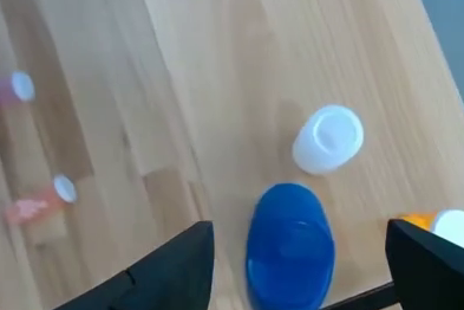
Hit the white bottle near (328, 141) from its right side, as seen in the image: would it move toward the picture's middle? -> yes
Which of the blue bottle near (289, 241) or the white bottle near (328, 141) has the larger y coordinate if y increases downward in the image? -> the blue bottle
